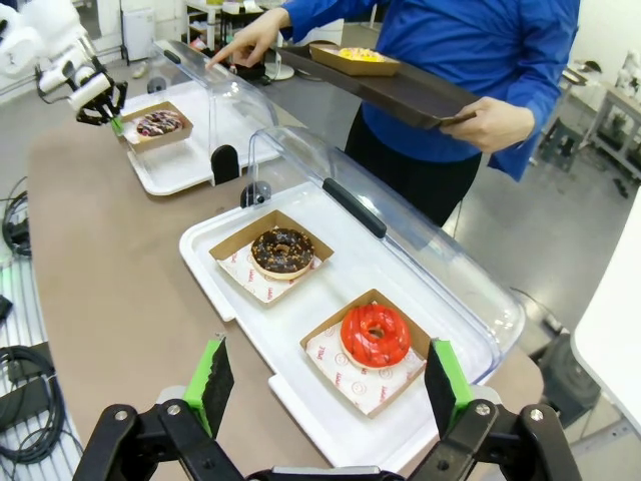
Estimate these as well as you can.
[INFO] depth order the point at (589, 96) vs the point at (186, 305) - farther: the point at (589, 96)
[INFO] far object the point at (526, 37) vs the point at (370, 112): the point at (370, 112)
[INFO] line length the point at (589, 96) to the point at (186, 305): 5601 mm
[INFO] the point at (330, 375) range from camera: 425 mm
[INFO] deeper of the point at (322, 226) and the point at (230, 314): the point at (322, 226)
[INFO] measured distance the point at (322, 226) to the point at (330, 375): 272 mm
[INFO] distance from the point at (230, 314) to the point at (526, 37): 675 mm
